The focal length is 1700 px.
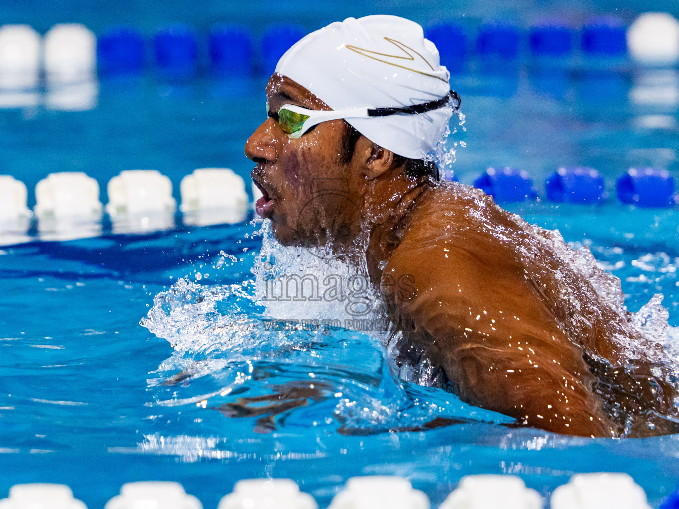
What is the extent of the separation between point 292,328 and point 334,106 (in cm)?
75

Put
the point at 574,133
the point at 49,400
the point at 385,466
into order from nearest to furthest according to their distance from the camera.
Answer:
1. the point at 385,466
2. the point at 49,400
3. the point at 574,133

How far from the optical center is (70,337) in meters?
5.34

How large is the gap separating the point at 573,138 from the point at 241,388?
8.01 metres

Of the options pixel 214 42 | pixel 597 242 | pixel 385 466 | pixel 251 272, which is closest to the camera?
pixel 385 466

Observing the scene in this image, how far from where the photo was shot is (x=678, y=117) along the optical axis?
12.9 metres

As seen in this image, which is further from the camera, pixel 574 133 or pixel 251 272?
pixel 574 133

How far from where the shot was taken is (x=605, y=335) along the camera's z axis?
4.01 metres

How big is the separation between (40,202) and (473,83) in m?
6.99

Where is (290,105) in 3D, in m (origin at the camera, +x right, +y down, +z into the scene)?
(-0.12, -0.36, 4.12)

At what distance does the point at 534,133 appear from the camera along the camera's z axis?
12.0 m

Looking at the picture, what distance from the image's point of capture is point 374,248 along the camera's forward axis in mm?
4207

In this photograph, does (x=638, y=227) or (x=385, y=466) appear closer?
(x=385, y=466)

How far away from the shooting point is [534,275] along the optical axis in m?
3.74

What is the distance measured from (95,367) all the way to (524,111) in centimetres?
864

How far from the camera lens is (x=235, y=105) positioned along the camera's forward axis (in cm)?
1330

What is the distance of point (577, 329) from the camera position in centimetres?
379

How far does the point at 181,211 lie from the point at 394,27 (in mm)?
4284

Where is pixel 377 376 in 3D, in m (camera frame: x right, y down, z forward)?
(0.09, 0.28, 3.96)

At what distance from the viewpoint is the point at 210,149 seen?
36.6 feet

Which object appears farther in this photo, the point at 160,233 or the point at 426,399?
the point at 160,233

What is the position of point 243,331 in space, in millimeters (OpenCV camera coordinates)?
(-260, 209, 4613)

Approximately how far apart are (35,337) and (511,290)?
2.31 meters
